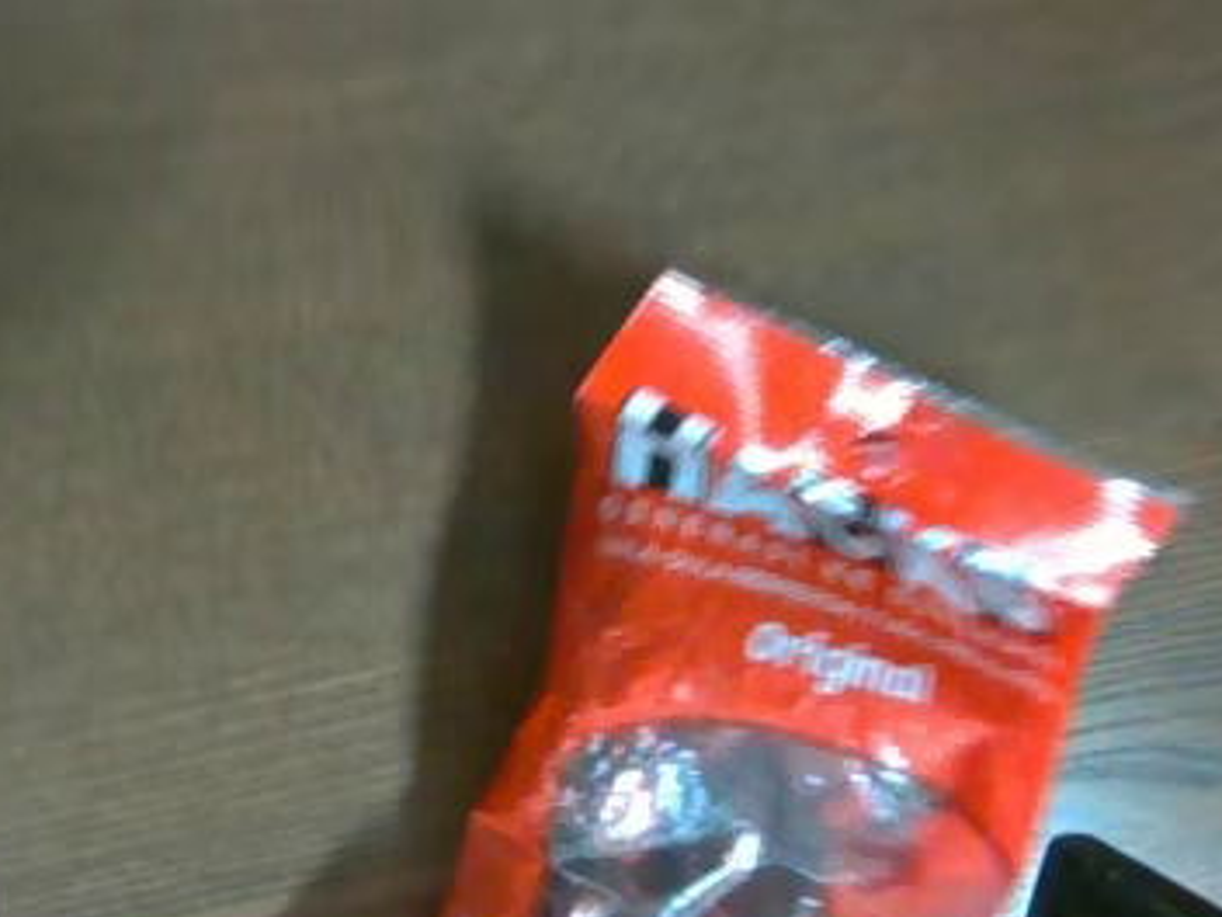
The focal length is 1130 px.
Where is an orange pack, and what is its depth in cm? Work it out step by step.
Position in the image: (852, 564)
Opposite edges: (546, 686), (1010, 890)
Apparent size = sqrt((1010 - 546)^2 + (890 - 686)^2) = 507 px
Real size: about 8.8 cm
Distance = focal length * real size / apparent size = 1130 * 8.8 / 507 = 19.6 cm
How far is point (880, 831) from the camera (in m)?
0.193
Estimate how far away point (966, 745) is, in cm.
19.5
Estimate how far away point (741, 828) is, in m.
0.194
